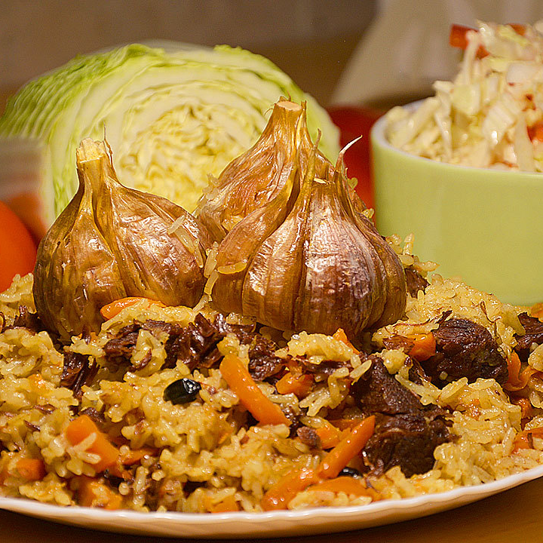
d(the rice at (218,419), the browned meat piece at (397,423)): 51 mm
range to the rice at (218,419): 434 mm
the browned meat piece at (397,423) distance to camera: 431 mm
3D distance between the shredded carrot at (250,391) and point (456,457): 61 mm
